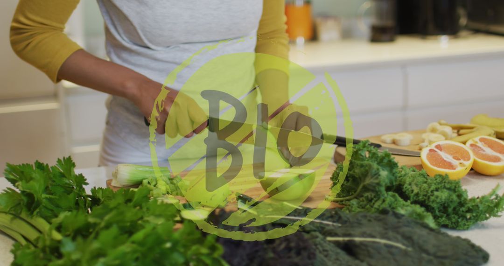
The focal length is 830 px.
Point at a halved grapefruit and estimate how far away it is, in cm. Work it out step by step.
Pixel: (447, 159)
Edge pixels: (420, 157), (473, 161)
Size in the image = sqrt((473 - 420)**2 + (161 - 157)**2) = 53 px
Physical size ~ 8.8 cm
Distance = focal length * physical size / size in the image = 830 * 8.8 / 53 = 137.8 cm
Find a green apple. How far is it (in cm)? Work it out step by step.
Pixel: (287, 183)
Edge pixels: (260, 185), (314, 181)
Size in the image = sqrt((314 - 260)**2 + (185 - 181)**2) = 54 px
Physical size ~ 8.2 cm
Distance = focal length * physical size / size in the image = 830 * 8.2 / 54 = 126.0 cm
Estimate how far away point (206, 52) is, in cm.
149.0
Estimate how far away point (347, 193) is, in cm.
124.1
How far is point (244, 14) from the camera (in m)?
1.466
